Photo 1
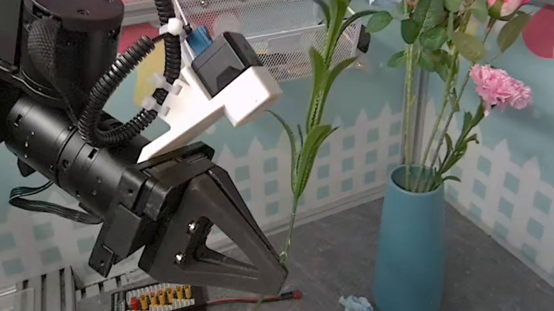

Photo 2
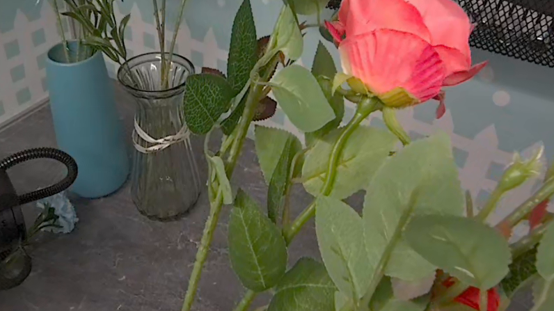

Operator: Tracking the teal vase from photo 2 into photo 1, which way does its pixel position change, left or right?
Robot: right
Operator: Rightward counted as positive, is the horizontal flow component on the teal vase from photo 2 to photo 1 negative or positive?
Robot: positive
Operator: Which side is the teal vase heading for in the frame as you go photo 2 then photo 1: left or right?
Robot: right
